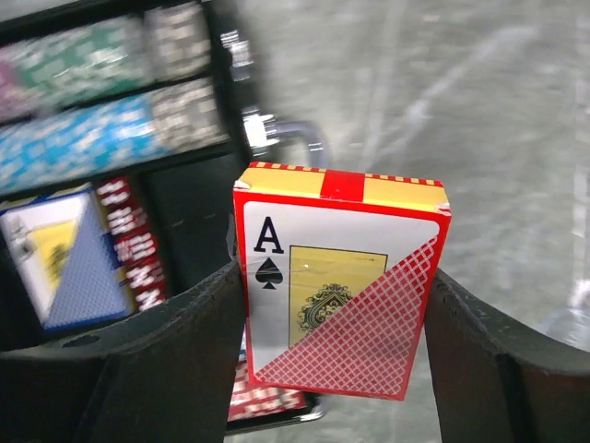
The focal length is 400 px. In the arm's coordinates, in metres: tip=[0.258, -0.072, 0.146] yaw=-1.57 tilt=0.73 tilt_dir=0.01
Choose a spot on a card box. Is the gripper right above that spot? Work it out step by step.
Card box: pixel (341, 231)
Going straight down, the gripper lands at: (339, 270)
Gap right in the image ~ 0.002 m
Gap up in the image ~ 0.020 m
Image right, in the arm's axes = (cos(yaw), sin(yaw)) = (cos(-1.57), sin(-1.57)) = (0.001, -1.000)
Image up, in the arm's axes = (-sin(yaw), cos(yaw)) = (1.000, 0.001)
Move = gap right * image right + gap up * image up = 0.002 * (0.001, -1.000) + 0.020 * (1.000, 0.001) = (0.020, -0.002) m
Goal = tip + move = (0.258, -0.072) + (0.020, -0.002) = (0.278, -0.074) m
Length of the move = sqrt(0.020**2 + (-0.002)**2) = 0.02010 m
Lined up (within 0.02 m)? 0.02010 >= 0.02, so no
